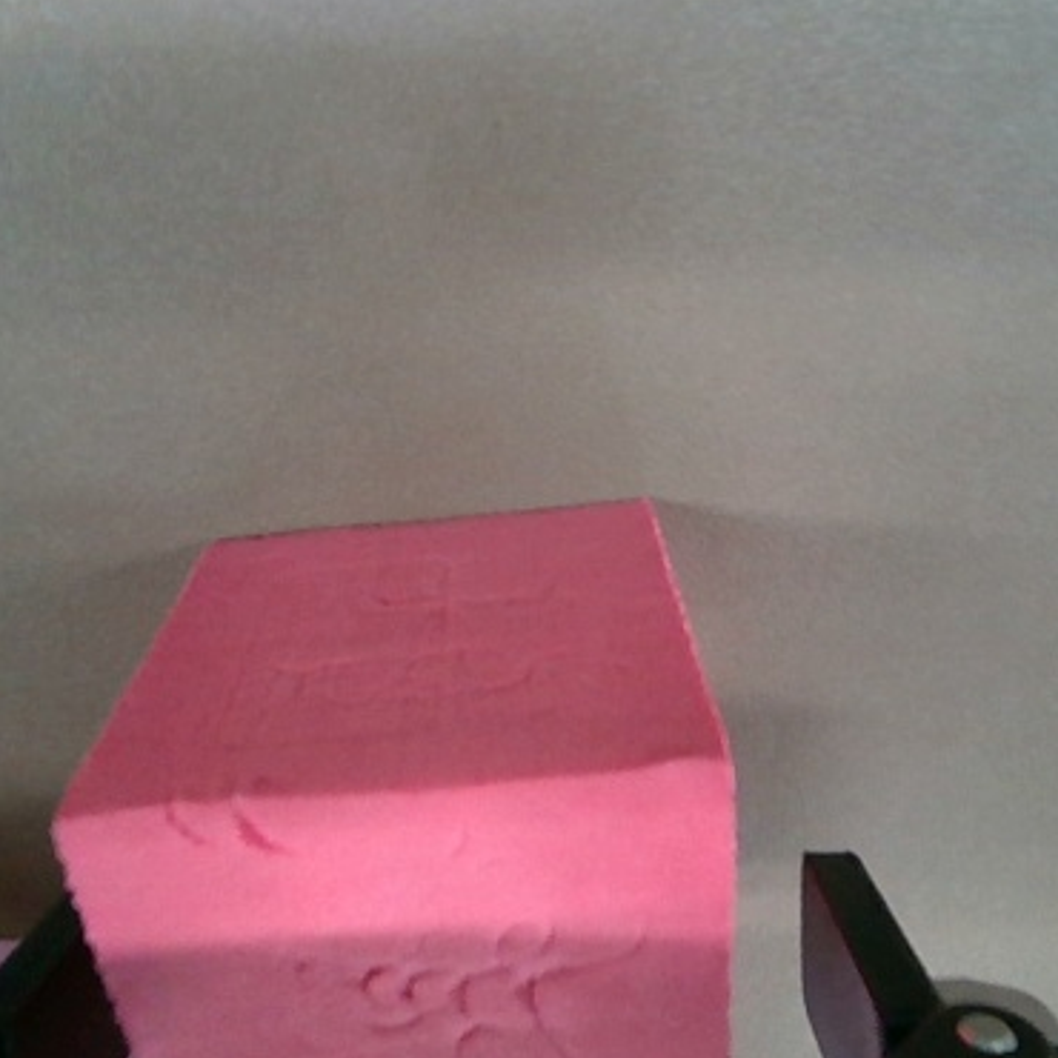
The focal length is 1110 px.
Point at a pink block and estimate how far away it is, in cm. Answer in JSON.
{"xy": [393, 827], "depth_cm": 9.8}
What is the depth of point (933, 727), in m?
0.166
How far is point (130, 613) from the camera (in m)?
0.154
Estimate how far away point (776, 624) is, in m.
0.159
